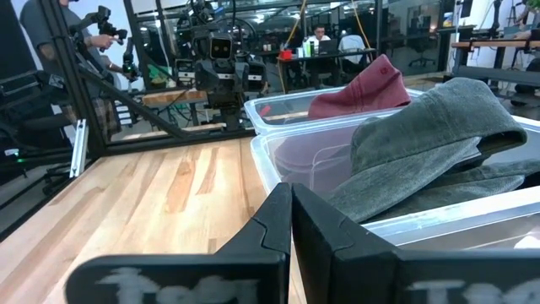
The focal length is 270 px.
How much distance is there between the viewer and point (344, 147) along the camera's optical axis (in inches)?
12.79

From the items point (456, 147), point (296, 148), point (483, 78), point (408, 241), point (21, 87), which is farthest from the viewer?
point (483, 78)

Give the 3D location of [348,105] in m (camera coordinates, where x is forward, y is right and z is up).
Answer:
(0.369, 0.107, 0.062)

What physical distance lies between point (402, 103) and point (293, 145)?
0.147 m

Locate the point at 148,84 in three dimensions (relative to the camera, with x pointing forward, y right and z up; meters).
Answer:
(1.823, -0.803, 0.456)

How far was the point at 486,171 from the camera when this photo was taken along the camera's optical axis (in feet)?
0.588

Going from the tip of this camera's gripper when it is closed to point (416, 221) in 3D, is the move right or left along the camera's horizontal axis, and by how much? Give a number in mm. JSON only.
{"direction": "right", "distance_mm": 65}

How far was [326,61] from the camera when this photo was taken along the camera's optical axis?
14.102 feet

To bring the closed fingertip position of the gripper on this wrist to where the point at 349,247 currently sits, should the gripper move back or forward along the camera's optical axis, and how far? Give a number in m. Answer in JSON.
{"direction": "back", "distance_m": 0.049}

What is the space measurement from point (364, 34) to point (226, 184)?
460.7 centimetres

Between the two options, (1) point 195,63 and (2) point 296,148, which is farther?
(1) point 195,63

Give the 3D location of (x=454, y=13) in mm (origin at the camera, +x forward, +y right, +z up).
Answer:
(4108, 2801, 2092)

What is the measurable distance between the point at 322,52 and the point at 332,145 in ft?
13.749

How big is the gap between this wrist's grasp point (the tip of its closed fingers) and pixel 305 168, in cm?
22.9

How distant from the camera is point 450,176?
0.186 m

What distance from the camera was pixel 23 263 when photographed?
0.366m

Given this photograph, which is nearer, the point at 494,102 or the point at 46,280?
the point at 494,102

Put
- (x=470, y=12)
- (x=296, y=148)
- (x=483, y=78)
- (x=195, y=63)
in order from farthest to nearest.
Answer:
(x=470, y=12) > (x=483, y=78) > (x=195, y=63) > (x=296, y=148)

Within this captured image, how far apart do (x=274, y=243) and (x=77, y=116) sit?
79.8cm

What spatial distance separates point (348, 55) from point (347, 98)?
432.4 cm

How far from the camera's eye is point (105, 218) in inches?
17.75

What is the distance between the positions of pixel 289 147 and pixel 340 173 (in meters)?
0.078

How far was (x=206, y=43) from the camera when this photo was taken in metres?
0.570

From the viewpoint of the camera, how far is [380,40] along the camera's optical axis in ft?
14.846

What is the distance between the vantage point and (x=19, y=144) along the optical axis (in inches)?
29.02

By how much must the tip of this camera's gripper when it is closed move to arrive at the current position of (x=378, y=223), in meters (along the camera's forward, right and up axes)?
(0.036, 0.047, -0.019)

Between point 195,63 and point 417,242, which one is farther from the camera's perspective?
point 195,63
